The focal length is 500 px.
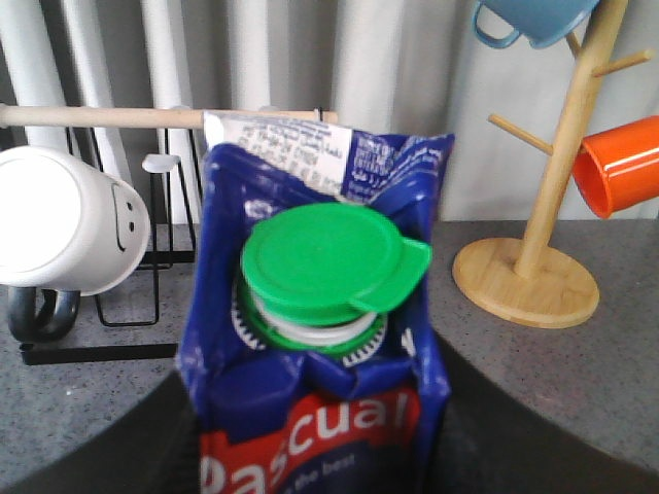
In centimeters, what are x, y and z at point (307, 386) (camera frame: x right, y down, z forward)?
(-0.4, 2.8, 8.7)

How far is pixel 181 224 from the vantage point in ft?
1.81

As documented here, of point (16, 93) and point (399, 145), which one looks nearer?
point (399, 145)

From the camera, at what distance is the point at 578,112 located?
1.340 feet

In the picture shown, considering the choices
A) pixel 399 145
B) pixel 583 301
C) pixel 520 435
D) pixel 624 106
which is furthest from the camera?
pixel 624 106

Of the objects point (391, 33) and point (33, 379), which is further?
point (391, 33)

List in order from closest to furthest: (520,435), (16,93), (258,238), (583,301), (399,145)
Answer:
(520,435) < (258,238) < (399,145) < (583,301) < (16,93)

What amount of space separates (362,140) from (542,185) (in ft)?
1.27

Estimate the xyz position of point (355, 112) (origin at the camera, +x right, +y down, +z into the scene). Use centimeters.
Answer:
(2.7, -11.7, 52.7)

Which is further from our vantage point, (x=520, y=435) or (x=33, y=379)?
(x=33, y=379)

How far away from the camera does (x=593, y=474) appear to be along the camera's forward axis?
0.202ft

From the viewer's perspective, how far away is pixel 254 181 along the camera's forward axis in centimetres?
10.2

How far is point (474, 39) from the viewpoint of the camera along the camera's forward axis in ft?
1.68

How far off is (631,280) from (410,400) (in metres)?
0.49

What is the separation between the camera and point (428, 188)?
101mm

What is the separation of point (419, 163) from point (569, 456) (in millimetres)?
60

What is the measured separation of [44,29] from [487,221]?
0.49 m

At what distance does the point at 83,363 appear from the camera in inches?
15.04

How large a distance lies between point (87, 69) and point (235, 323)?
46.6cm

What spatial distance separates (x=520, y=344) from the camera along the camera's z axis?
418 millimetres

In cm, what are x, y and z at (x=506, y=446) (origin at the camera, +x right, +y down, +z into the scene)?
(2.4, 3.0, 6.8)

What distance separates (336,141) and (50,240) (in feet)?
0.83

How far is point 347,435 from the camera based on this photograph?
0.297 ft
